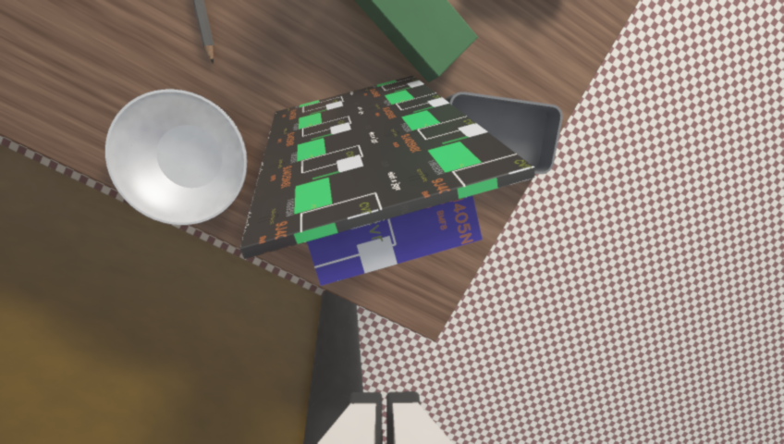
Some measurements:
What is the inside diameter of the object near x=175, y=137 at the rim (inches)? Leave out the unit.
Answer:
4.4
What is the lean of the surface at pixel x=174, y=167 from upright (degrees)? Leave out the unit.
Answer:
90
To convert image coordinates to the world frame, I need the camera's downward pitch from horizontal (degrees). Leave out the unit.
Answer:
77
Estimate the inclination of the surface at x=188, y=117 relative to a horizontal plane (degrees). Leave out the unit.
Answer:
32
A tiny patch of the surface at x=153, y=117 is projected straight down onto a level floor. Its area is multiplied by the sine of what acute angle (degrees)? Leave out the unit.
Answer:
51
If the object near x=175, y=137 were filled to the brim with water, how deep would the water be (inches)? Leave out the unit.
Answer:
1.2
